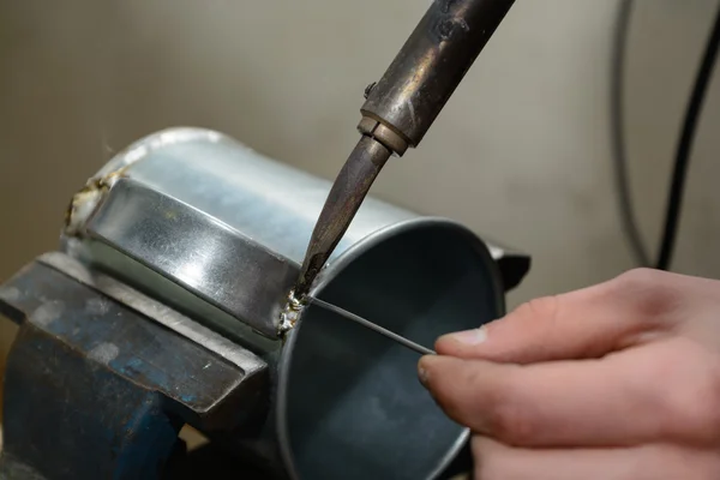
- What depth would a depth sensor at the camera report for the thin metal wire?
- 12 inches
